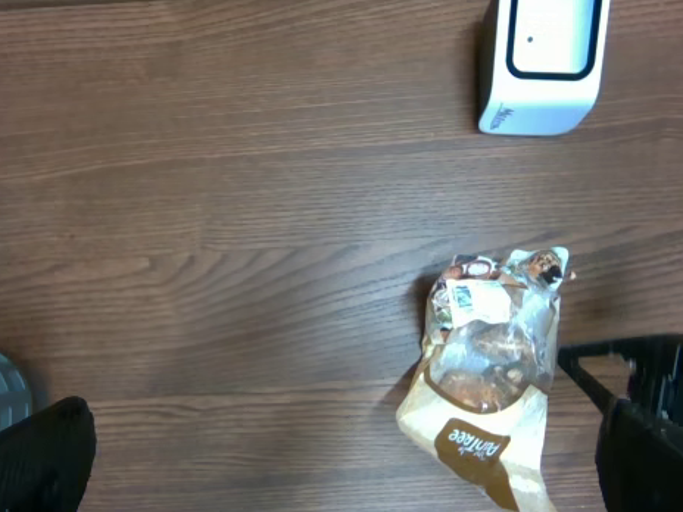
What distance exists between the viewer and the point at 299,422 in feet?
1.33

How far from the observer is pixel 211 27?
0.46 metres

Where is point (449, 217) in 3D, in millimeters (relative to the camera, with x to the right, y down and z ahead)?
(98, -35, 435)

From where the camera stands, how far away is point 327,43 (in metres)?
0.46

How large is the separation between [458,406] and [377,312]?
0.379ft

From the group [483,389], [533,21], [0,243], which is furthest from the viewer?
[0,243]

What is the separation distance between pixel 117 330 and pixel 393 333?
24.2cm

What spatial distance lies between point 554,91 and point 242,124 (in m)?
0.27

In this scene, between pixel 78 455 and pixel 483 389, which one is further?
pixel 483 389

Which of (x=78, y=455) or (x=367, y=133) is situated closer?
(x=78, y=455)

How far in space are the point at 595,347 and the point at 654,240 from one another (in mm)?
197

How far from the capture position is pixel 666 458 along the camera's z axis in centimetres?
7.3

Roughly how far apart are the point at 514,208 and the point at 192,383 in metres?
0.33

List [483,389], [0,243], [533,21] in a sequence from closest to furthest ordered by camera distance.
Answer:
[483,389]
[533,21]
[0,243]

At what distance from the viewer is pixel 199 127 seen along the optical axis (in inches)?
17.53

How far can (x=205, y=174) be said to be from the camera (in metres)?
0.44

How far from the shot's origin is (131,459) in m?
0.40

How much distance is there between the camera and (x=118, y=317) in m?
0.42

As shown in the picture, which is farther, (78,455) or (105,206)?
(105,206)

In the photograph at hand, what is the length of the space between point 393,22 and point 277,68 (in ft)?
0.40

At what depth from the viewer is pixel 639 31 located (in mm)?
464

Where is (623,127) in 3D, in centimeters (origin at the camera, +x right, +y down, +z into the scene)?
(26.6, -12.1, 44.9)

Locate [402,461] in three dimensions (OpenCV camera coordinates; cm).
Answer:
(5.2, 17.4, 40.3)
